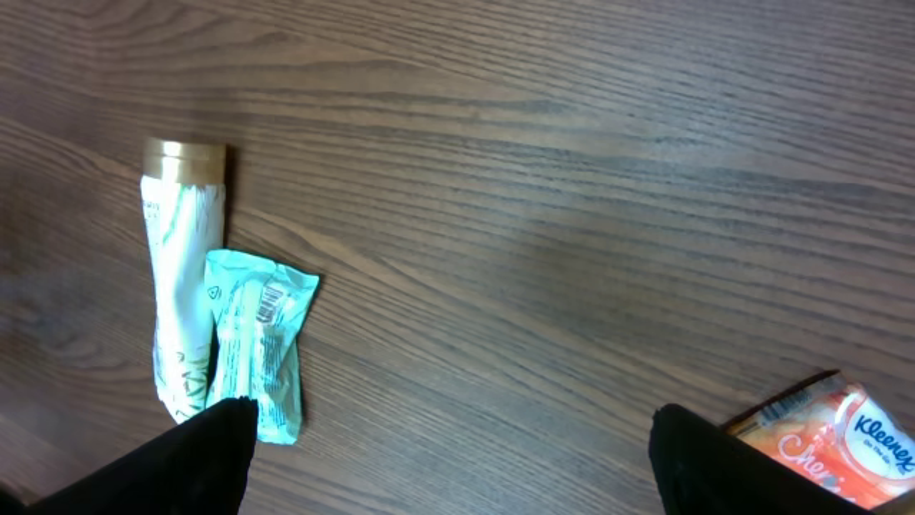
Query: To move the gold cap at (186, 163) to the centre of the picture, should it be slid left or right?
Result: Right.
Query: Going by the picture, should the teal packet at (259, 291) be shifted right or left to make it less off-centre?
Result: Right.
